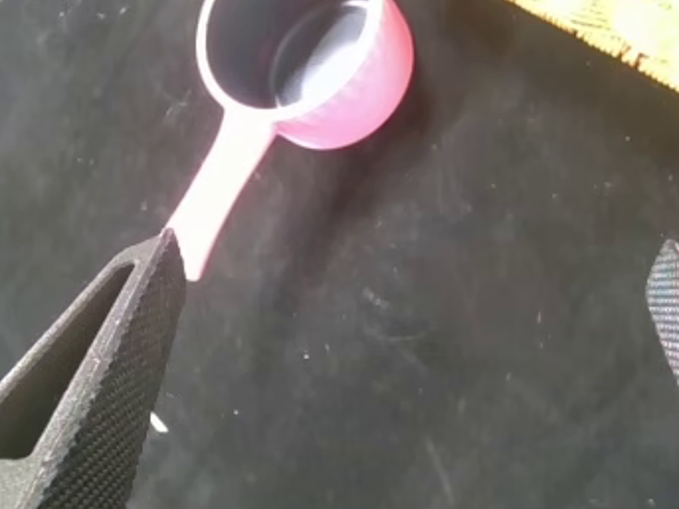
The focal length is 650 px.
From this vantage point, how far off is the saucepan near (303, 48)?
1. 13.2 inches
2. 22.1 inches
1
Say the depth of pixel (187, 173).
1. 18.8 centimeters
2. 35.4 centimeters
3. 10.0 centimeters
2
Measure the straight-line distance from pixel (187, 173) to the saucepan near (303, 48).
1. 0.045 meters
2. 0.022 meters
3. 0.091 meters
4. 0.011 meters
3
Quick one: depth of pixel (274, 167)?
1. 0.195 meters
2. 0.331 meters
2
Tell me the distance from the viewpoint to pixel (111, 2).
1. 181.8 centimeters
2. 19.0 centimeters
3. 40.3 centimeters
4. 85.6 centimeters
3
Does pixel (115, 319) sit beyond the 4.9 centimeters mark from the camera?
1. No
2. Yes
2
